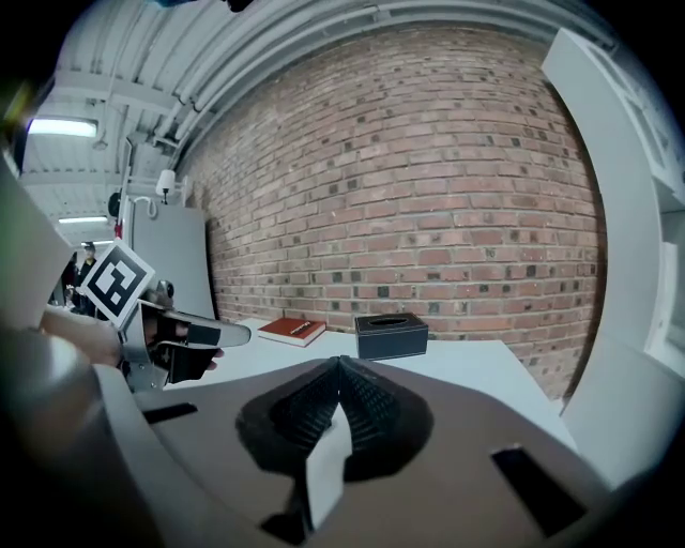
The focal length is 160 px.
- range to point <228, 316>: 98.8 cm
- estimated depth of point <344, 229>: 59.5 cm
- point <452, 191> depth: 43.5 cm
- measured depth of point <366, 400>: 7.5 cm
